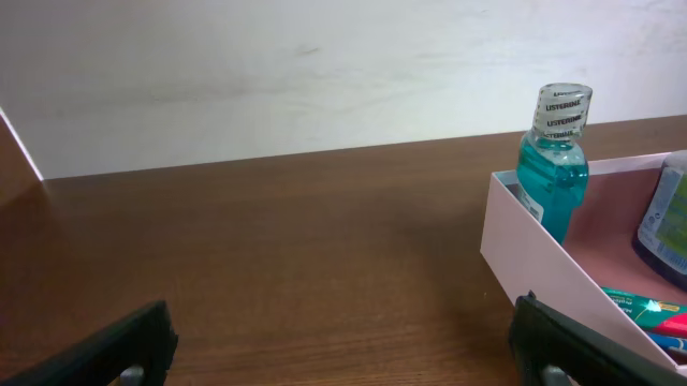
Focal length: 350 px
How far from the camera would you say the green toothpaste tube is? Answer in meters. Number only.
0.259
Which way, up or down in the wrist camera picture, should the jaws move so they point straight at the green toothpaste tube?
down
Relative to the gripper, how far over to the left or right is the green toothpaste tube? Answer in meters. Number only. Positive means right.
0.237
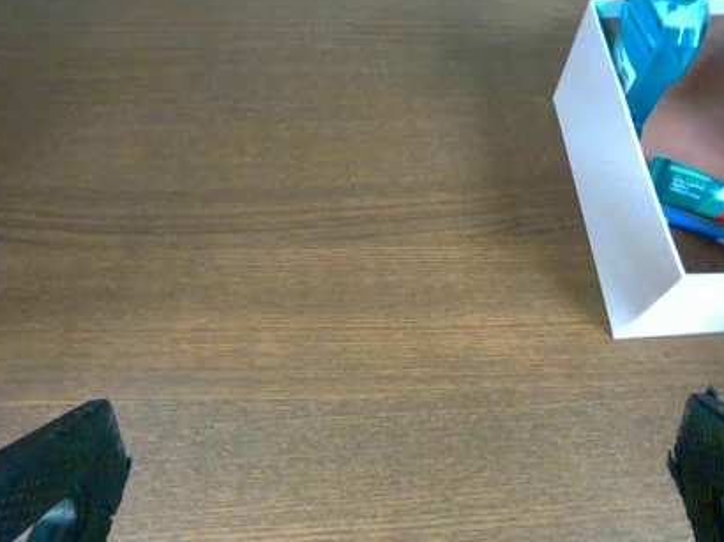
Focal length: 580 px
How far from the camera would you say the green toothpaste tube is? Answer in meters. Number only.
0.382
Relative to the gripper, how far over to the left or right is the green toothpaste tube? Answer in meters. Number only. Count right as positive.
0.192
